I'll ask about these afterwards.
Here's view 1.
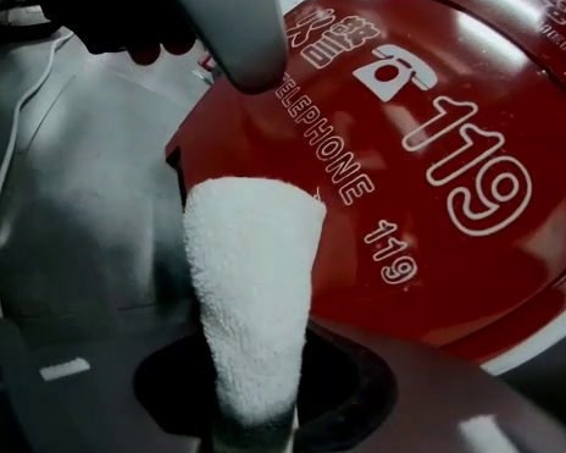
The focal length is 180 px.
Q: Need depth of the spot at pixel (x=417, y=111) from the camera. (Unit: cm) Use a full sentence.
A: The camera is separated from the spot at pixel (x=417, y=111) by 7.7 cm.
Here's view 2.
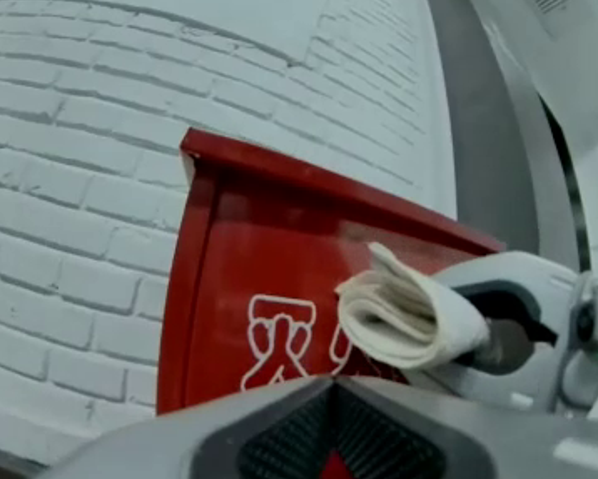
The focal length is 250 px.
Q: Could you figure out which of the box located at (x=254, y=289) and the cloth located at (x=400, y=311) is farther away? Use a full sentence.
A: Depth comparison of the box located at (x=254, y=289) and the cloth located at (x=400, y=311): the farther is the box.
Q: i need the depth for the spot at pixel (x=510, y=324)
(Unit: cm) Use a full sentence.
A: From where the picture was taken, the spot at pixel (x=510, y=324) is about 12.4 cm away.
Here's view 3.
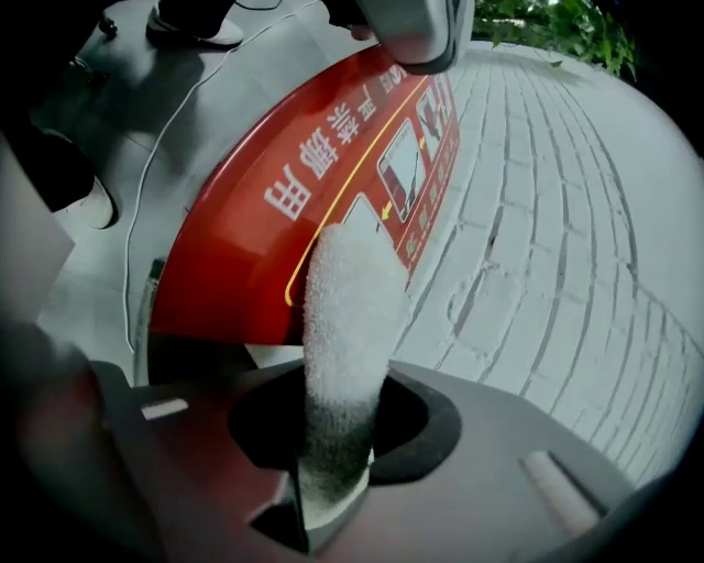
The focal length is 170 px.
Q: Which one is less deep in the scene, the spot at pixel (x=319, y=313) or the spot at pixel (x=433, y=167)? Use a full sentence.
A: Between the spot at pixel (x=319, y=313) and the spot at pixel (x=433, y=167), the one more in the foreground is the spot at pixel (x=319, y=313).
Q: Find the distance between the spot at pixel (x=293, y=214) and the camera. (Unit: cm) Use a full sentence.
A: The spot at pixel (x=293, y=214) has a depth from the camera of 6.1 cm.
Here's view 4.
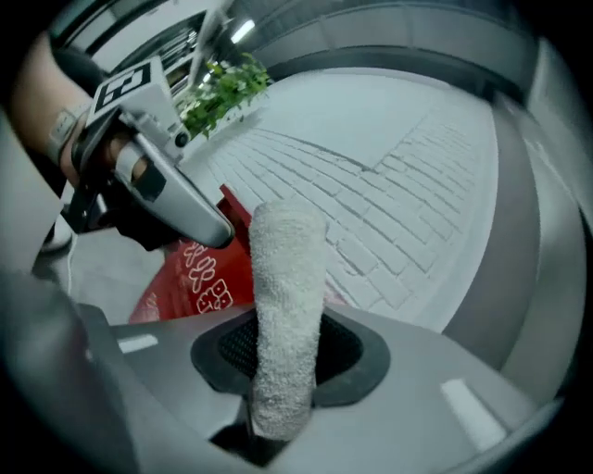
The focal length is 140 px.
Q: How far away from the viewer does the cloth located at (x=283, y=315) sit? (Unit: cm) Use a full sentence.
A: Seen from the camera, the cloth located at (x=283, y=315) lies at a depth of 6.1 cm.
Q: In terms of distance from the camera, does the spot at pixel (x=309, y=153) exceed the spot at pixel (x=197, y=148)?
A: Nope
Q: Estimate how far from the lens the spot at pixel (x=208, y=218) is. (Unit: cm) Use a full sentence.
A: The distance between the lens and the spot at pixel (x=208, y=218) is 8.6 cm.
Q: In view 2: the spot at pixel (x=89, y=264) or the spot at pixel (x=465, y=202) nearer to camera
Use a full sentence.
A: From the camera's viewpoint, the closer of the spot at pixel (x=89, y=264) and the spot at pixel (x=465, y=202) is the spot at pixel (x=89, y=264).
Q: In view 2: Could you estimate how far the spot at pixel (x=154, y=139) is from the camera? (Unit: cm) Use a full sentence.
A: The scene depth at the spot at pixel (x=154, y=139) is 38.2 cm.
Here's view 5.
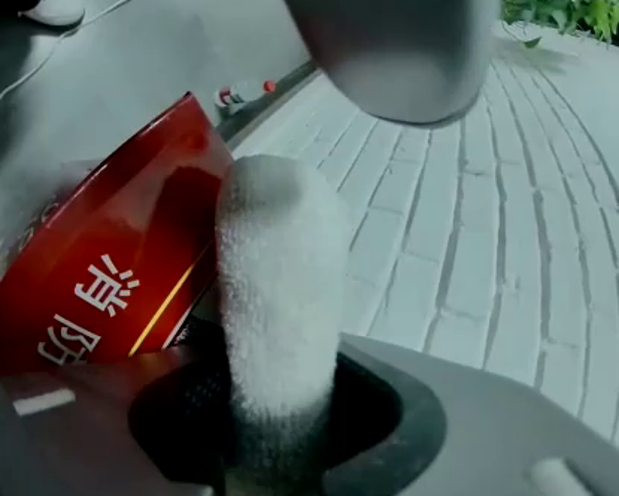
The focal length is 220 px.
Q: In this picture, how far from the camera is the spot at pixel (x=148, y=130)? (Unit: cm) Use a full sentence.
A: The scene depth at the spot at pixel (x=148, y=130) is 5.7 cm.
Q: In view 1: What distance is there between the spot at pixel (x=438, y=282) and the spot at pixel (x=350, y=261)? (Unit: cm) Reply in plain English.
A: Straight-line distance, the spot at pixel (x=438, y=282) to the spot at pixel (x=350, y=261): 4.3 cm.
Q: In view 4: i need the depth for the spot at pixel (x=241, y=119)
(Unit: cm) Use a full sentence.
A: The camera is separated from the spot at pixel (x=241, y=119) by 116.8 cm.
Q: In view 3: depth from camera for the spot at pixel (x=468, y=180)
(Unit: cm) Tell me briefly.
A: The spot at pixel (x=468, y=180) sits 25.5 cm from the camera.
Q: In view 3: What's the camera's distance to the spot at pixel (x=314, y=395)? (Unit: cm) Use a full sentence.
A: The spot at pixel (x=314, y=395) has a depth from the camera of 5.9 cm.
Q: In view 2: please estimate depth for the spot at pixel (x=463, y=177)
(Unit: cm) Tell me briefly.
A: The depth of the spot at pixel (x=463, y=177) is 57.2 cm.
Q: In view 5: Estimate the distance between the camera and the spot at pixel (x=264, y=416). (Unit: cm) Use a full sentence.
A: The distance between the lens and the spot at pixel (x=264, y=416) is 6.3 cm.
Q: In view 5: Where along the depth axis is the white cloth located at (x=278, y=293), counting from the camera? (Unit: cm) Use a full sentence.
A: The z-distance from the camera to the white cloth located at (x=278, y=293) is 6.6 cm.
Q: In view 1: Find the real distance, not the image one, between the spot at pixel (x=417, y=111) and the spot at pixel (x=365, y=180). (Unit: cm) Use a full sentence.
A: Going straight from the spot at pixel (x=417, y=111) to the spot at pixel (x=365, y=180) covers 4.9 cm.
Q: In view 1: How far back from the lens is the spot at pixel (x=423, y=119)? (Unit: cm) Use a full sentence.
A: The camera sees the spot at pixel (x=423, y=119) at a depth of 7.5 cm.
